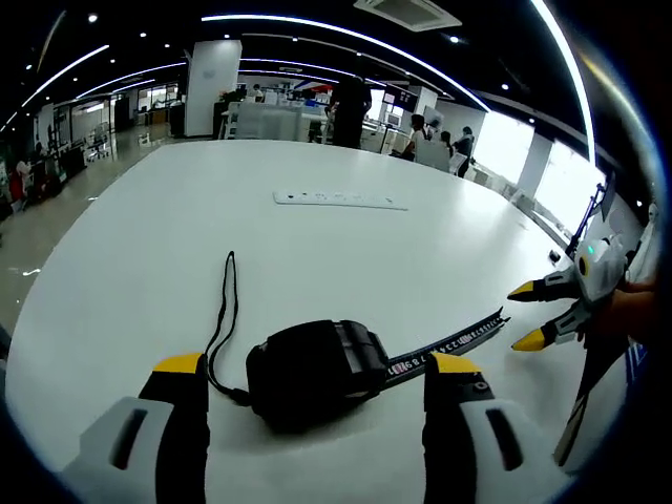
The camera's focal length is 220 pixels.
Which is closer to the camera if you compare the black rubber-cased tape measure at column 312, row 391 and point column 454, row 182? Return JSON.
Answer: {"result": "black rubber-cased tape measure at column 312, row 391"}
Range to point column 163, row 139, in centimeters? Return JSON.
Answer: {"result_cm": 360.8}
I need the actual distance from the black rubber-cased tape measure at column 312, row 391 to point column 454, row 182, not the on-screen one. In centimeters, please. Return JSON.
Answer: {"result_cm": 125.6}
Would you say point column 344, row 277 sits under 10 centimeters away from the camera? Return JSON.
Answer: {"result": false}
